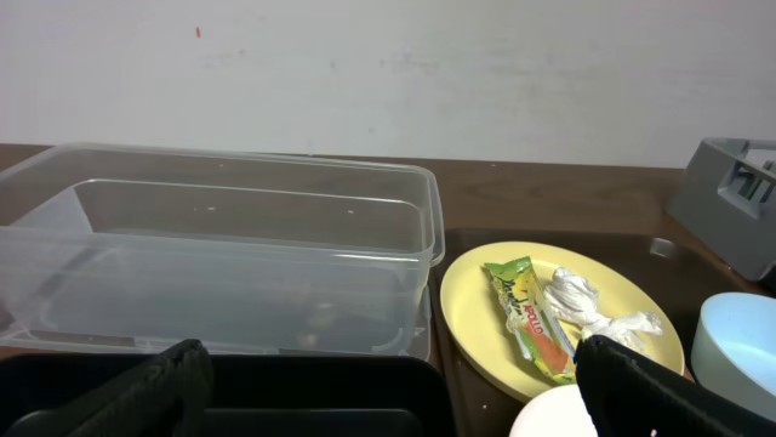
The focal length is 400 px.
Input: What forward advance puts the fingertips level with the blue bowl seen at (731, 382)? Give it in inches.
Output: 4.3
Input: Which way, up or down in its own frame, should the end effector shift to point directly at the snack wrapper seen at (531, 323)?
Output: down
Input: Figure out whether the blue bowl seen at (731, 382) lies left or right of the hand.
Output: right
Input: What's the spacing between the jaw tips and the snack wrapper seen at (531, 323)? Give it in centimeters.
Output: 24.1
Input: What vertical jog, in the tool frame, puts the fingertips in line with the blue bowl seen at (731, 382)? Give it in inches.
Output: down 5.3
